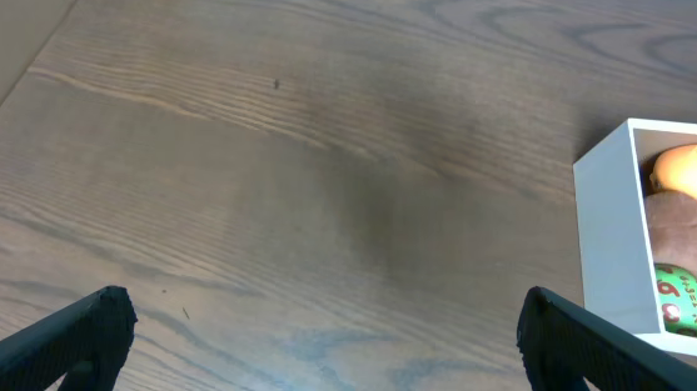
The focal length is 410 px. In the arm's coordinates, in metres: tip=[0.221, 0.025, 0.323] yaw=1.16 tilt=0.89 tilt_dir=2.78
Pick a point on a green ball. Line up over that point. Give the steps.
Green ball: pixel (686, 296)
Spot straight below the gripper: (333, 344)
Gap right in the picture ~ 0.280 m
Gap up in the picture ~ 0.035 m
Picture right, in the arm's axes = (cos(yaw), sin(yaw)) = (cos(1.16), sin(1.16)) = (0.399, 0.917)
Picture up, in the arm's axes = (-sin(yaw), cos(yaw)) = (-0.917, 0.399)
Move = gap right * picture right + gap up * picture up = 0.280 * (0.399, 0.917) + 0.035 * (-0.917, 0.399) = (0.080, 0.271) m
Goal = tip + move = (0.221, 0.025) + (0.080, 0.271) = (0.301, 0.296) m
Distance to move = sqrt(0.080**2 + 0.271**2) = 0.283 m
Lined up before moving (within 0.02 m)? 0.283 >= 0.02, so no
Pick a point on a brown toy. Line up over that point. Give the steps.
Brown toy: pixel (681, 217)
Spot straight below the gripper: (333, 344)
Gap right in the picture ~ 0.300 m
Gap up in the picture ~ 0.100 m
Picture right, in the arm's axes = (cos(yaw), sin(yaw)) = (cos(1.16), sin(1.16)) = (0.399, 0.917)
Picture up, in the arm's axes = (-sin(yaw), cos(yaw)) = (-0.917, 0.399)
Move = gap right * picture right + gap up * picture up = 0.300 * (0.399, 0.917) + 0.100 * (-0.917, 0.399) = (0.028, 0.315) m
Goal = tip + move = (0.221, 0.025) + (0.028, 0.315) = (0.249, 0.340) m
Distance to move = sqrt(0.028**2 + 0.315**2) = 0.316 m
Lined up before moving (within 0.02 m)? 0.316 >= 0.02, so no
